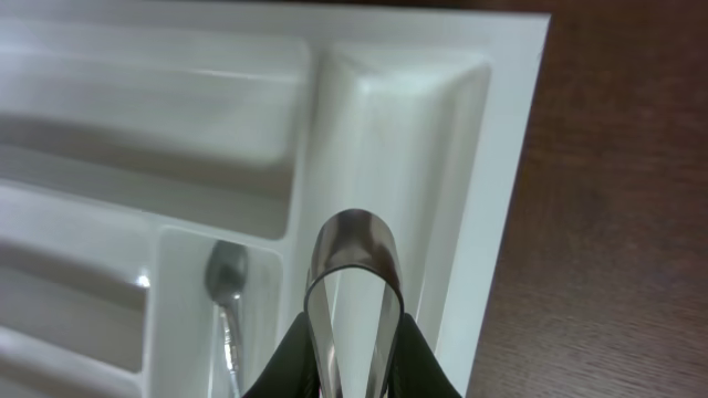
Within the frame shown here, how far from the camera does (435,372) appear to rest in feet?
0.206

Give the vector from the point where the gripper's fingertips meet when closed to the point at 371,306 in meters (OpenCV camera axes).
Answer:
(0.013, 0.031, 0.122)

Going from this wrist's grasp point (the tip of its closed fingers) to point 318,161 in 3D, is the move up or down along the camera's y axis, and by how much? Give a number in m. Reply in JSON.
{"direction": "up", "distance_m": 0.053}

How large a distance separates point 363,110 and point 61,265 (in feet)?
0.901

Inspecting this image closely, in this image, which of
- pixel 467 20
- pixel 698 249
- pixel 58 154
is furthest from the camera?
pixel 58 154

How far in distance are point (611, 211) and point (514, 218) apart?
1.81 inches

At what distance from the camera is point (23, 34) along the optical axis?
26.2 centimetres

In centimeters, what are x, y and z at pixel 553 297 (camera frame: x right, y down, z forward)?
(11.0, 5.4, 19.3)

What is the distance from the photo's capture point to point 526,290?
0.197 metres

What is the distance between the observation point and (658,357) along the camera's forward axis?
0.183 meters

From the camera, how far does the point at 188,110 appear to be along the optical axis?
241 millimetres

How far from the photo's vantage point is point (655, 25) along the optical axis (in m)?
0.170

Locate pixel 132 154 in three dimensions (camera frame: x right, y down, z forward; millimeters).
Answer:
(-157, -31, 257)

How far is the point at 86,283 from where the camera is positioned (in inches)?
11.05

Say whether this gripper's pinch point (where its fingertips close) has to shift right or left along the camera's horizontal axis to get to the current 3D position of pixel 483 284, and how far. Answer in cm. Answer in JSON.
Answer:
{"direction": "right", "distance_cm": 5.7}

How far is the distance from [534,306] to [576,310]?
21 mm

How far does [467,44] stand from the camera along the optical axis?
5.83 inches

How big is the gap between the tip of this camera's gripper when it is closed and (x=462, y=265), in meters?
0.078

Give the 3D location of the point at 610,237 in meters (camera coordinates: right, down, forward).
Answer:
(0.134, 0.020, 0.183)

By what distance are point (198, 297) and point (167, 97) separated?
137mm

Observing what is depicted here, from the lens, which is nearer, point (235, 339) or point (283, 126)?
point (283, 126)

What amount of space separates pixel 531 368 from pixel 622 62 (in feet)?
0.550

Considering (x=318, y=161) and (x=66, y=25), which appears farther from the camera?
(x=66, y=25)

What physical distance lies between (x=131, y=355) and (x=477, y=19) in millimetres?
274

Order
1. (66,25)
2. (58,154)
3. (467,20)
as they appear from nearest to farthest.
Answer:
(467,20), (66,25), (58,154)

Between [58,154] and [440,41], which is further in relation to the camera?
[58,154]

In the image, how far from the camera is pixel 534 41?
0.459 ft
